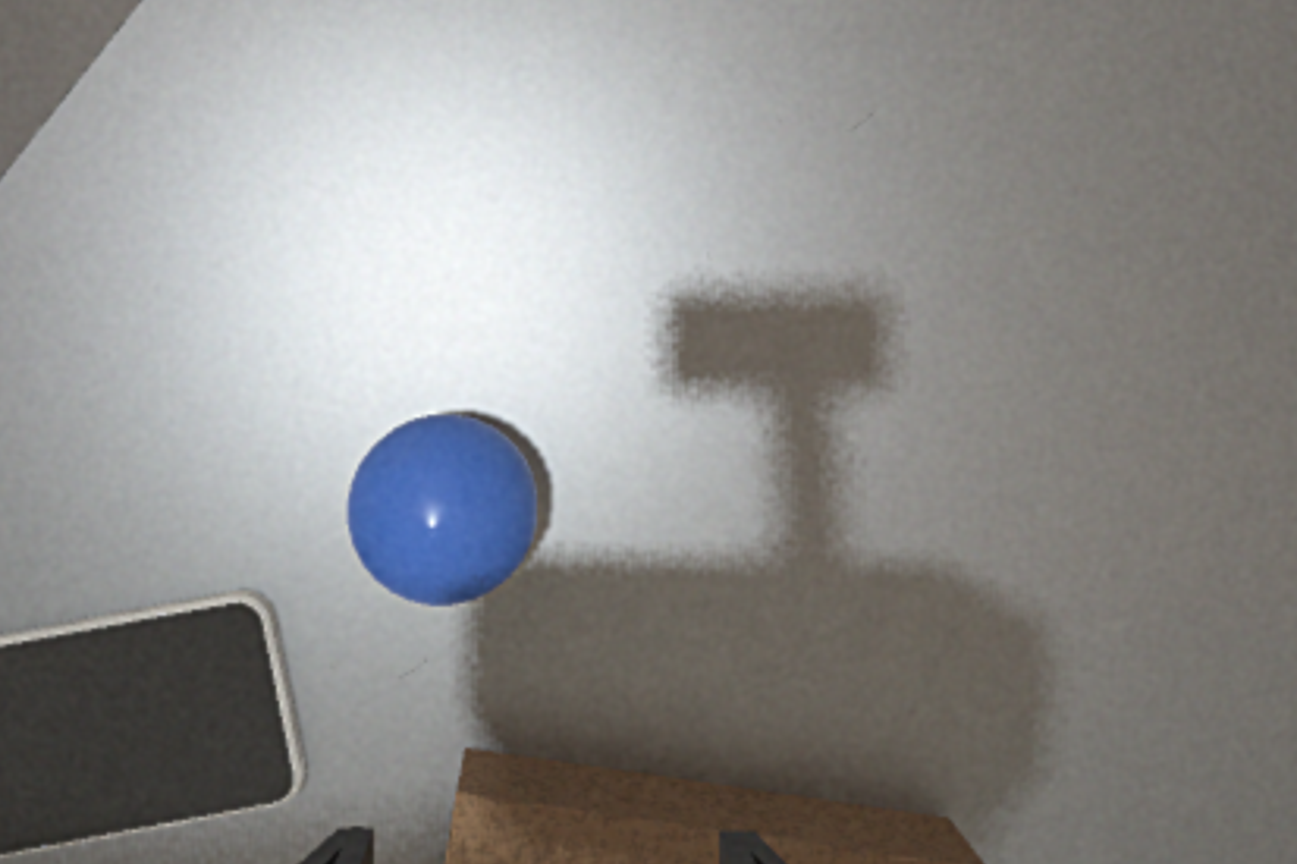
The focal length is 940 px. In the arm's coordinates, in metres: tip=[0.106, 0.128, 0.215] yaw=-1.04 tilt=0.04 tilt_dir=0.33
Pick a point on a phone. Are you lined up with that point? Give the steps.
Phone: at (61, 733)
Spot straight below the gripper: (549, 521)
Offset right in the picture ≈ -0.156 m
Offset up in the picture ≈ -0.071 m
Picture right, in the arm's axes = (cos(yaw), sin(yaw)) = (cos(-1.04), sin(-1.04)) = (0.506, -0.862)
Picture up, in the arm's axes = (-sin(yaw), cos(yaw)) = (0.862, 0.506)
Move = offset right × picture right + offset up × picture up = -0.156 × (0.506, -0.862) + (-0.071) × (0.862, 0.506) = (-0.140, 0.099) m
Target = tip + move = (0.106, 0.128) + (-0.140, 0.099) = (-0.034, 0.227) m
Length of the move = √((-0.140)² + 0.099²) = 0.171 m
Lined up (within 0.02 m)? 0.171 ≥ 0.02, so no
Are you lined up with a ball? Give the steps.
Ball: at (441, 510)
Spot straight below the gripper: (549, 521)
Offset right in the picture ≈ -0.029 m
Offset up in the picture ≈ 0.015 m
Picture right, in the arm's axes = (cos(yaw), sin(yaw)) = (cos(-1.04), sin(-1.04)) = (0.506, -0.862)
Picture up, in the arm's axes = (-sin(yaw), cos(yaw)) = (0.862, 0.506)
Move = offset right × picture right + offset up × picture up = -0.029 × (0.506, -0.862) + 0.015 × (0.862, 0.506) = (-0.002, 0.033) m
Target = tip + move = (0.106, 0.128) + (-0.002, 0.033) = (0.104, 0.161) m
Length of the move = √((-0.002)² + 0.033²) = 0.033 m
Lined up (within 0.02 m)? 0.033 ≥ 0.02, so no
